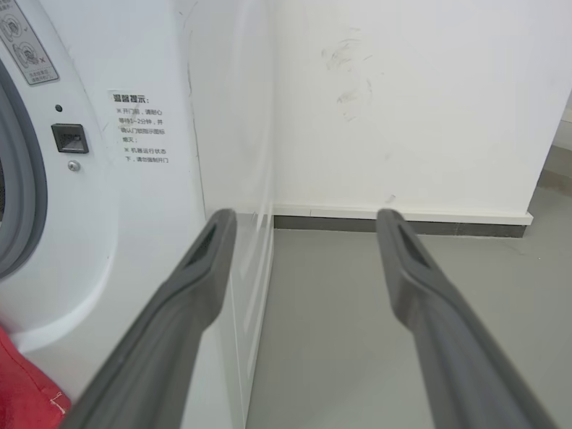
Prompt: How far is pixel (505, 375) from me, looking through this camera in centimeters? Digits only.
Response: 6.1

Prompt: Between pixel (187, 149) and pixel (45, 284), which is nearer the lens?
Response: pixel (187, 149)

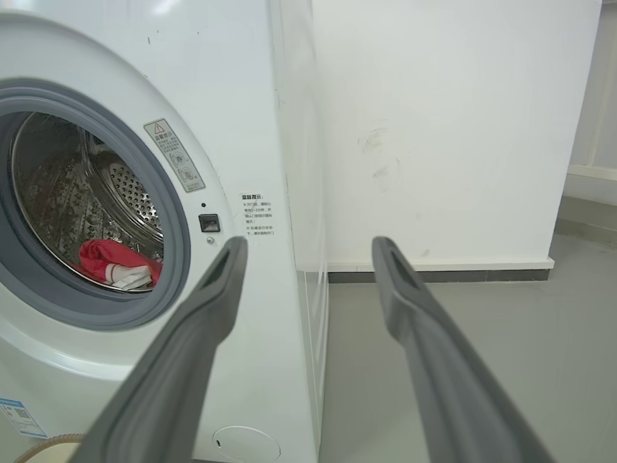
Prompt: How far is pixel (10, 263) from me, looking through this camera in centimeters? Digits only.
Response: 45.7

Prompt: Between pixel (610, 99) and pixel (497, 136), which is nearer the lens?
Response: pixel (497, 136)

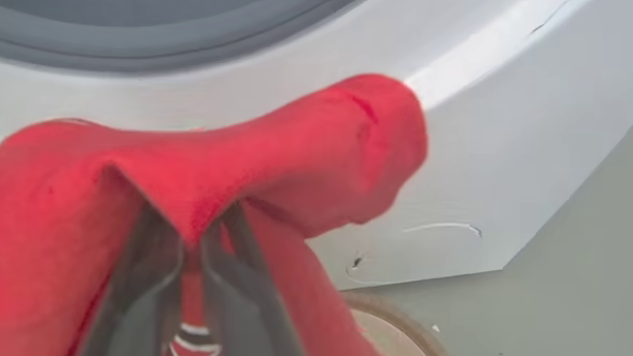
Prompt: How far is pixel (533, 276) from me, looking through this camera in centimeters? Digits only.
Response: 60.0

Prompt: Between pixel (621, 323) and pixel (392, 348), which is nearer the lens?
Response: pixel (392, 348)

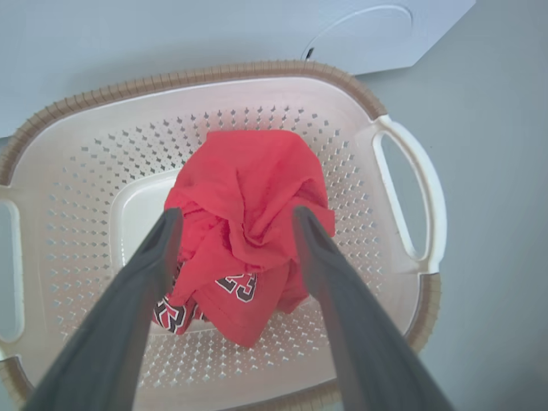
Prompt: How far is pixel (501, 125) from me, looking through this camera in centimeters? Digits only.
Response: 42.3

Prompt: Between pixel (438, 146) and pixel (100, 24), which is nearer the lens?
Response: pixel (100, 24)

